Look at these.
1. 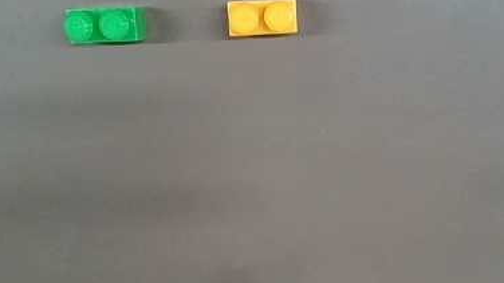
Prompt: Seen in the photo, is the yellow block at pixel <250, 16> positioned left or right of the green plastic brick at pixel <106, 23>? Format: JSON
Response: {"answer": "right"}

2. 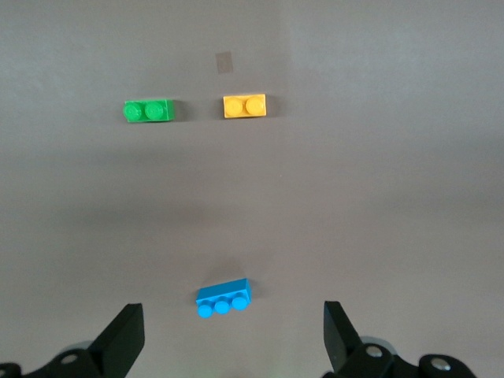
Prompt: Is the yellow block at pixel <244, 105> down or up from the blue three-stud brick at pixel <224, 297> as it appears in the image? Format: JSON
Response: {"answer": "up"}

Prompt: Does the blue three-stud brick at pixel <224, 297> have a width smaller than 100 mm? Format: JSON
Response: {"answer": true}

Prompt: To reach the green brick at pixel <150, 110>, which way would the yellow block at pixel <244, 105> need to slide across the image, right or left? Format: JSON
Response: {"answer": "left"}

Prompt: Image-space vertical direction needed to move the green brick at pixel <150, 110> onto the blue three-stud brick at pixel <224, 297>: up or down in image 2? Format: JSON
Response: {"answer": "down"}

